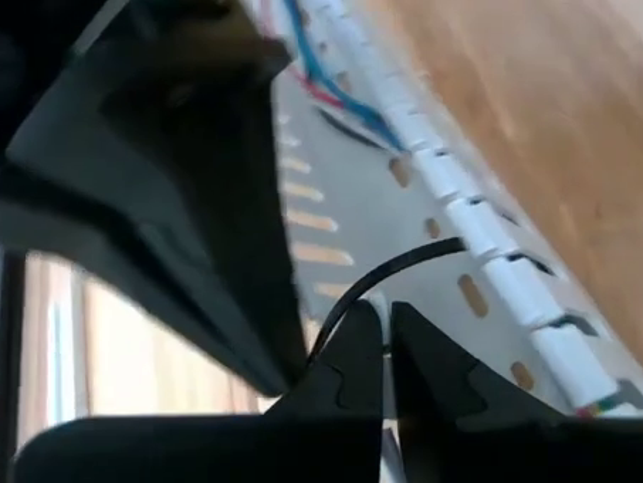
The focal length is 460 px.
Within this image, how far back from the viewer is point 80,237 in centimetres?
10.8

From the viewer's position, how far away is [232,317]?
11.2cm

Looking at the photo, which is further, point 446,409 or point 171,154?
point 171,154

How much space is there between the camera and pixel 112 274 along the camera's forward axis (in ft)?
0.36

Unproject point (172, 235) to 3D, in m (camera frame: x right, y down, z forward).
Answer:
(-0.035, -0.001, 0.110)

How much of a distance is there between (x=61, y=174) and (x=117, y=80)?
2.3 cm

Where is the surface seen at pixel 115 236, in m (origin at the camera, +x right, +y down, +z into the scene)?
(-0.047, -0.001, 0.108)

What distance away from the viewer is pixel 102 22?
98 mm

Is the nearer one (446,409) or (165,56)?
(446,409)

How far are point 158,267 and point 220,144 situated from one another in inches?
1.35

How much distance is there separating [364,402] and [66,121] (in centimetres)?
8.3

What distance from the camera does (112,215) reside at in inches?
4.24

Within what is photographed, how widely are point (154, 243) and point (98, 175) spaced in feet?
0.06

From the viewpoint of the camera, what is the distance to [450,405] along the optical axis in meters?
0.06

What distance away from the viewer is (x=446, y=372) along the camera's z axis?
70 mm

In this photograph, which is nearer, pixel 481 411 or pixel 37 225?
pixel 481 411

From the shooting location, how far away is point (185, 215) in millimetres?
109

